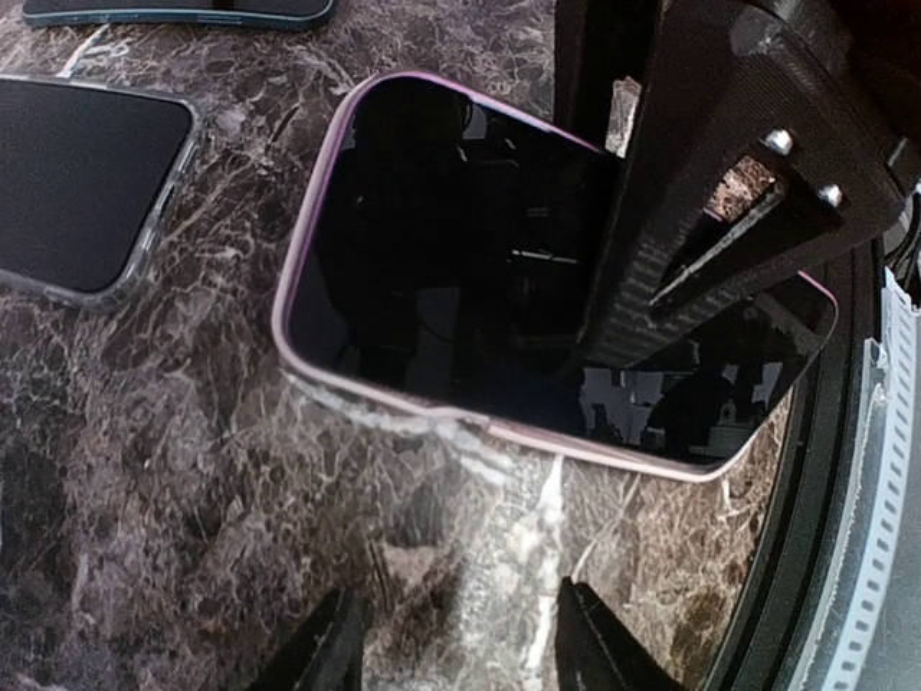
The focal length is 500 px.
the black rail seen at 813,547 left-right relation to gripper:
right
the black rail seen at 813,547 forward separation from the gripper tips along the gripper's axis:
5 cm
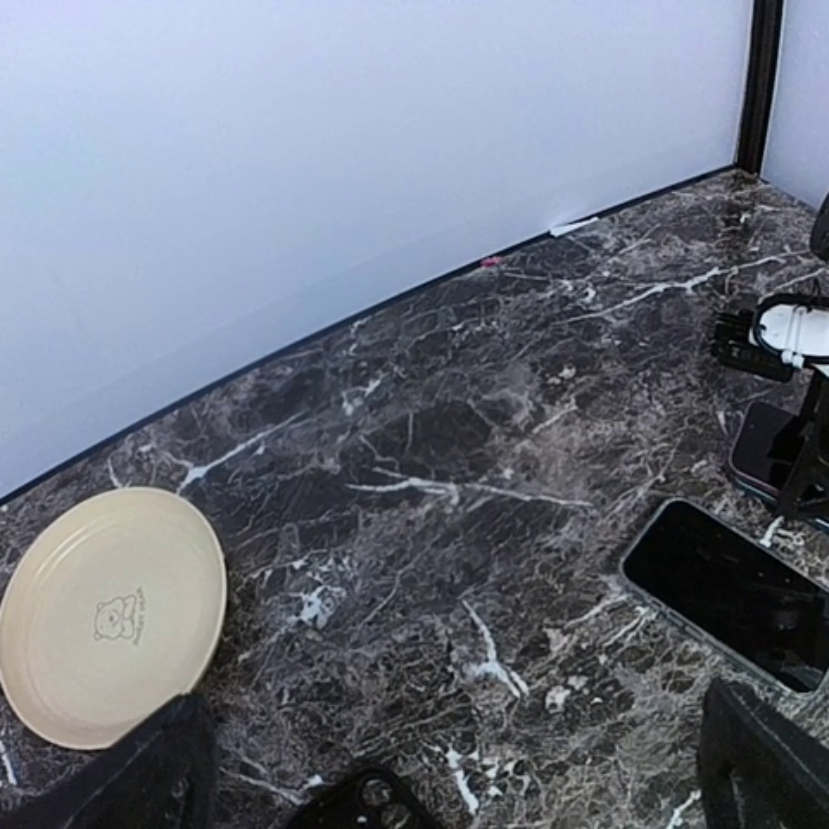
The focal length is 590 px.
the cream plate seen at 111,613 left-right relation to gripper:
left
the cream plate forward separation from the gripper tips along the gripper's axis:
21 cm
